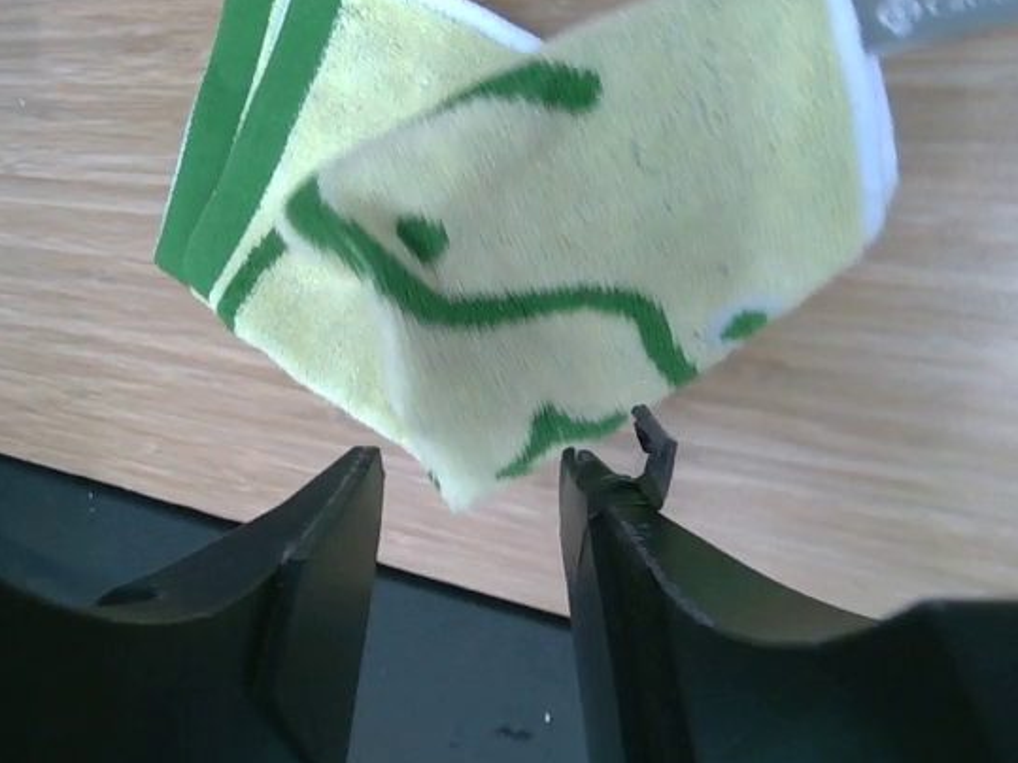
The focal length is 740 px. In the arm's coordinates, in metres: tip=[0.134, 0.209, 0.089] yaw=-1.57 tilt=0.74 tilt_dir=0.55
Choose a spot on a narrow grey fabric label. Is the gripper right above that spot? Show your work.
Narrow grey fabric label: pixel (922, 8)
Spot straight below the gripper: (588, 385)
Gap right in the image ~ 0.073 m
Gap up in the image ~ 0.095 m
Image right, in the arm's axes = (cos(yaw), sin(yaw)) = (cos(-1.57), sin(-1.57)) = (0.001, -1.000)
Image up, in the arm's axes = (-sin(yaw), cos(yaw)) = (1.000, 0.001)
Move = gap right * image right + gap up * image up = 0.073 * (0.001, -1.000) + 0.095 * (1.000, 0.001) = (0.095, -0.073) m
Target = tip + move = (0.134, 0.209) + (0.095, -0.073) = (0.229, 0.136) m
Distance to move = sqrt(0.095**2 + (-0.073)**2) = 0.120 m
Lined up (within 0.02 m)? 0.120 >= 0.02, so no
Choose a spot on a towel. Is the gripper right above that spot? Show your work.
Towel: pixel (339, 44)
Spot straight below the gripper: (588, 385)
Gap right in the image ~ -0.070 m
Gap up in the image ~ 0.094 m
Image right, in the arm's axes = (cos(yaw), sin(yaw)) = (cos(-1.57), sin(-1.57)) = (0.001, -1.000)
Image up, in the arm's axes = (-sin(yaw), cos(yaw)) = (1.000, 0.001)
Move = gap right * image right + gap up * image up = -0.070 * (0.001, -1.000) + 0.094 * (1.000, 0.001) = (0.094, 0.070) m
Target = tip + move = (0.134, 0.209) + (0.094, 0.070) = (0.228, 0.279) m
Distance to move = sqrt(0.094**2 + 0.070**2) = 0.117 m
Lined up (within 0.02 m)? 0.117 >= 0.02, so no
